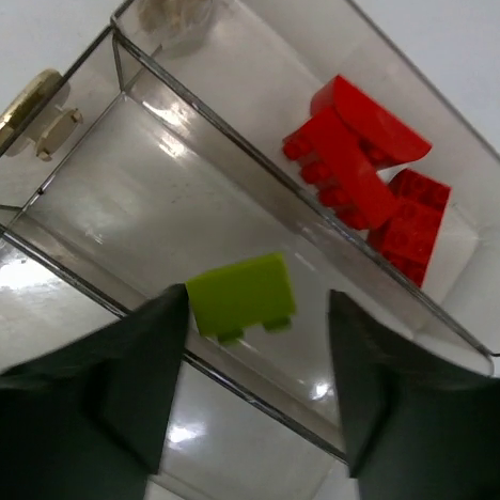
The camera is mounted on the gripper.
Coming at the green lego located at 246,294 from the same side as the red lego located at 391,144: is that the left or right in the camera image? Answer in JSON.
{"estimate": "right"}
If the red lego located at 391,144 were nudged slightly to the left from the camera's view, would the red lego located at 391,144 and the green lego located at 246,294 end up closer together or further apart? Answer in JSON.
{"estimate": "closer together"}
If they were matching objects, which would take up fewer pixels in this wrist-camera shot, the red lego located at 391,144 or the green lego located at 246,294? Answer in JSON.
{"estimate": "the red lego"}
